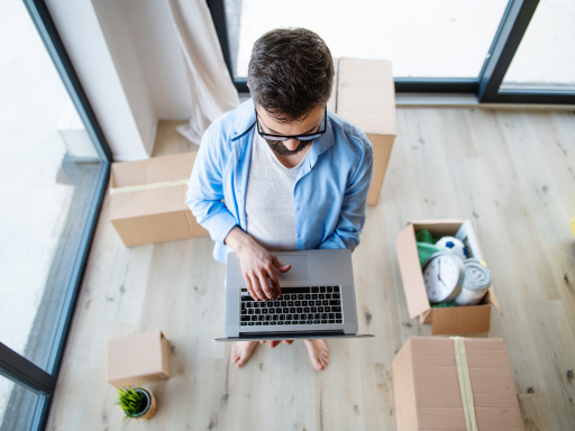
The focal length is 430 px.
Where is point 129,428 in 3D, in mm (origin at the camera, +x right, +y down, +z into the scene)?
(-601, 811, 1664)

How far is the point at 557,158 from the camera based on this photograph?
2.36 metres

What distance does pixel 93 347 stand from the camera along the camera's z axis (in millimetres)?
1826

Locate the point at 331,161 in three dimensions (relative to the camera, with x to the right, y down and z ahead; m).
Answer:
(0.11, -0.14, 1.11)

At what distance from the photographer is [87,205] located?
2154 mm

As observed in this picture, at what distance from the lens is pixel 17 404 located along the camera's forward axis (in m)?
1.59

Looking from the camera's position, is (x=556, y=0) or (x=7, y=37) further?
(x=556, y=0)

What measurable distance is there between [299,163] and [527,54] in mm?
1978

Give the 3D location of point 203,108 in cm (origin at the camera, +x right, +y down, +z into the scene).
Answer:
(-43, -55, 224)

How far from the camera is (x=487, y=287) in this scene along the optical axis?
1.69 metres

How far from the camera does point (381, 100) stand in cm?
194

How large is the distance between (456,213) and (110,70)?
1.75m

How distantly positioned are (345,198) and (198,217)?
444 millimetres

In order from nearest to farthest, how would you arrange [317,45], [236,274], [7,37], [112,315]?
1. [317,45]
2. [236,274]
3. [7,37]
4. [112,315]

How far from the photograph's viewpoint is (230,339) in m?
1.24

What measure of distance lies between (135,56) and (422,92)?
1.61 meters

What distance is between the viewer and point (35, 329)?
5.77 feet

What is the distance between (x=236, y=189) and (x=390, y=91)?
111 centimetres

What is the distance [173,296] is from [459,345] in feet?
3.93

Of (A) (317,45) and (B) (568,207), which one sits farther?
(B) (568,207)

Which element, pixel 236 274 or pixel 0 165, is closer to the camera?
pixel 236 274

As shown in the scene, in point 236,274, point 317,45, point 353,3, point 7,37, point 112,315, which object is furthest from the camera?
point 353,3

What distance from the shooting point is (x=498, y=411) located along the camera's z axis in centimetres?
142
